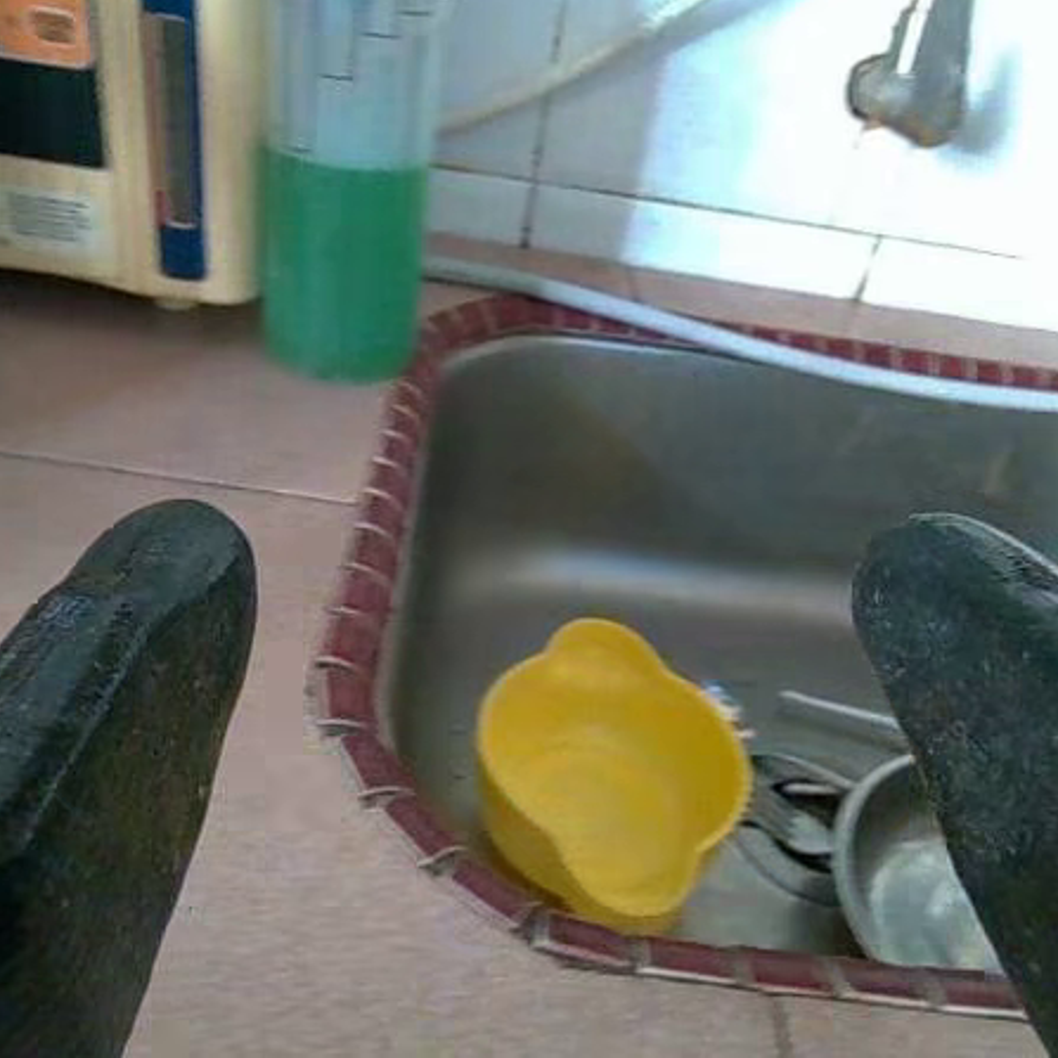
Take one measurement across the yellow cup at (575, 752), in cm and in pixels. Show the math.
True size ≈ 10.5 cm
Edge pixels: (485, 692), (716, 848)
Size in pixels = sqrt((716 - 485)^2 + (848 - 692)^2) = 279 px
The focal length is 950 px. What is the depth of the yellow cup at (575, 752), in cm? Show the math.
Depth = focal length * true size / size in pixels = 950 * 10.5 / 279 = 35.8 cm
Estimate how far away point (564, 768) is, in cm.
37.3
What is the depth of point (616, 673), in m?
0.41
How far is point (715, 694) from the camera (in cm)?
46.4
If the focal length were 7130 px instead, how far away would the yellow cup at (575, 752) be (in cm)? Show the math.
Depth = focal length * true size / size in pixels = 7130 * 10.5 / 279 = 268.3 cm
